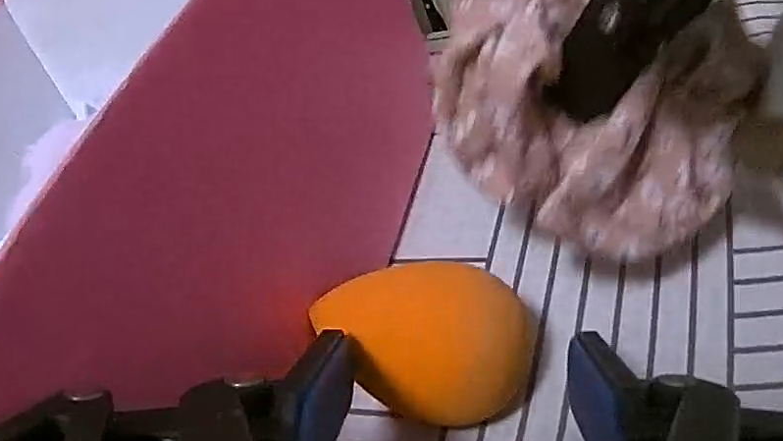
With pixel columns counted from the left edge, is the pink box at (x=233, y=28)'s column minus the centre column negative or positive?
Answer:
Negative.
Would the pink box at (x=233, y=28) be left of centre in a horizontally flipped copy of this image?
Answer:
No.
